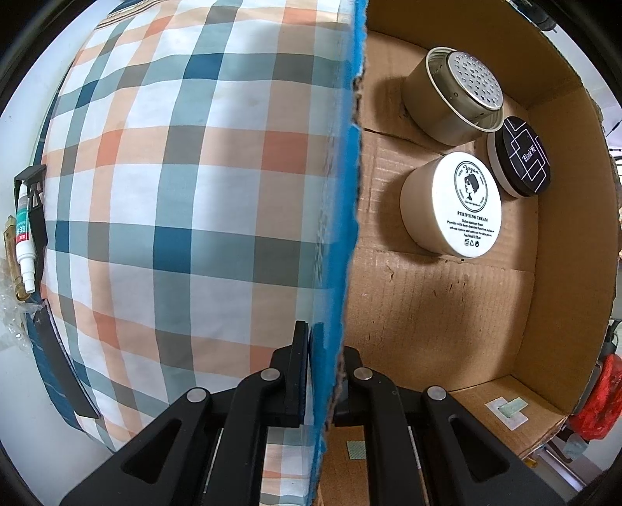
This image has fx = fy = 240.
Question: Estimate, in the real 3D scene, the distance from point column 196, row 193 to point column 182, row 283.
Options: 3 centimeters | 2 centimeters | 7 centimeters | 14 centimeters
Answer: 7 centimeters

Question: Estimate the camera's range to point column 199, row 150.
Options: 25 centimeters | 9 centimeters | 41 centimeters | 15 centimeters
Answer: 15 centimeters

Question: What's the 3D distance point column 491, row 267 to point column 275, row 310?
Options: 34 centimeters | 19 centimeters | 63 centimeters
Answer: 19 centimeters

Question: Depth reading at point column 196, row 193?
Options: 29 centimeters | 16 centimeters
Answer: 16 centimeters

Question: Estimate depth: point column 182, row 283.
Options: 34 centimeters | 16 centimeters
Answer: 16 centimeters

Question: What distance is there between point column 199, row 150 and point column 111, row 269?
Options: 13 centimeters | 9 centimeters
Answer: 13 centimeters

Question: Would point column 296, row 240 be more than 8.8 centimeters from the camera in this shot?
Options: No | Yes
Answer: Yes

